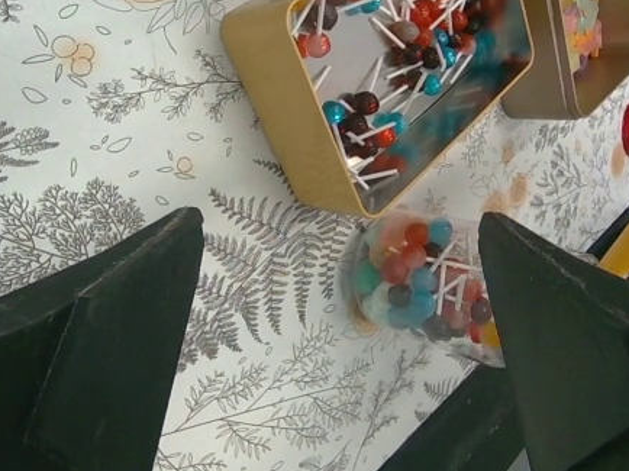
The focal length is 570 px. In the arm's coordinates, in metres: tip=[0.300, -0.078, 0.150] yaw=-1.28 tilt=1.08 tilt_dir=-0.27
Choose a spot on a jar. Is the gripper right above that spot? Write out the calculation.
Jar: pixel (419, 283)
Where the gripper would land: (124, 188)
Gap right in the picture: about 0.138 m
Gap up in the picture: about -0.057 m
Picture right, in the arm's axes = (cos(yaw), sin(yaw)) = (cos(-1.28), sin(-1.28)) = (0.287, -0.958)
Picture up, in the arm's axes = (-sin(yaw), cos(yaw)) = (0.958, 0.287)
Move = gap right * picture right + gap up * picture up = 0.138 * (0.287, -0.958) + (-0.057) * (0.958, 0.287) = (-0.015, -0.149) m
New position = tip + move = (0.300, -0.078) + (-0.015, -0.149) = (0.285, -0.227) m
Length of the move = sqrt((-0.015)^2 + (-0.149)^2) = 0.150 m
Lined up (within 0.02 m)? 0.150 >= 0.02, so no
